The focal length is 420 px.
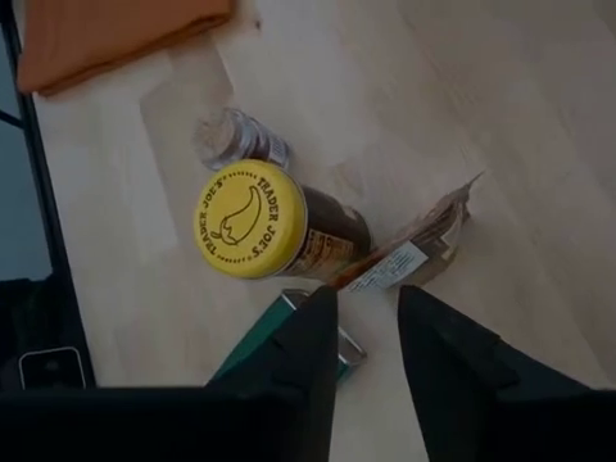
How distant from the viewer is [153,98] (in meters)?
0.354

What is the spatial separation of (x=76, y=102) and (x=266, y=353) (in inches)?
16.33

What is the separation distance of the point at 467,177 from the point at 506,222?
0.110ft

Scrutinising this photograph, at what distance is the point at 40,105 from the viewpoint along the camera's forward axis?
0.421 meters

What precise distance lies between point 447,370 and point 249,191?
0.113 meters

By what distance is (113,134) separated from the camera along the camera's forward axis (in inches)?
14.56

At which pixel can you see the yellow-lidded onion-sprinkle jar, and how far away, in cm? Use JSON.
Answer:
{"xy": [250, 227], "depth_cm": 16.3}

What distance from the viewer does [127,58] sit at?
14.53 inches

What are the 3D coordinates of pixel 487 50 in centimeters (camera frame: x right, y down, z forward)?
(10.6, -10.7, 24.0)

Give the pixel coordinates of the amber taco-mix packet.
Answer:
(408, 252)

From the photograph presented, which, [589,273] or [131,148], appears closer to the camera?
[589,273]

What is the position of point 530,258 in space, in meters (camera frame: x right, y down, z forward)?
(0.120, 0.015, 0.216)

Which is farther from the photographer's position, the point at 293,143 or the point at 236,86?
the point at 236,86

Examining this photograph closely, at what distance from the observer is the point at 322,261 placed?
0.626 feet

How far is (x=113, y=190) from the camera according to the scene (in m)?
0.360

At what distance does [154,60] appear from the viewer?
14.17 inches

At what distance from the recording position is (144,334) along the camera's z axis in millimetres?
323

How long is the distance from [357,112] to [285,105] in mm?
55

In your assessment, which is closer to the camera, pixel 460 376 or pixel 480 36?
pixel 460 376
